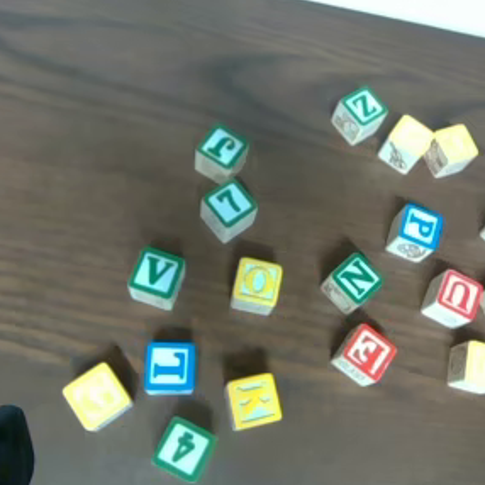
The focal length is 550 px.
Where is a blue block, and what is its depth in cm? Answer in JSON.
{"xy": [172, 355], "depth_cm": 35.0}
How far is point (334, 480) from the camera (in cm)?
37.1
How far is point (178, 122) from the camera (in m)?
0.441
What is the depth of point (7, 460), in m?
0.089
